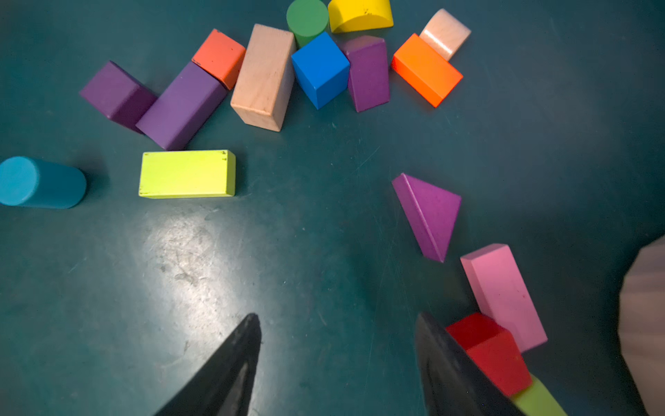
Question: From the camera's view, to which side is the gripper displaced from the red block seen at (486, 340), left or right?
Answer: Left

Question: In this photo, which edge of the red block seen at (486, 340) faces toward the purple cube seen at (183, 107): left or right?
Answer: Left

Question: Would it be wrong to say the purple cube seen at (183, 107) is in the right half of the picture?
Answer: Yes

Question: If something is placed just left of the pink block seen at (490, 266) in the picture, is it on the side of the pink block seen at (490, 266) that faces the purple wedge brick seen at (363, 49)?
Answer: Yes

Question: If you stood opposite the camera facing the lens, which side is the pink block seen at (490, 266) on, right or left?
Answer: Left

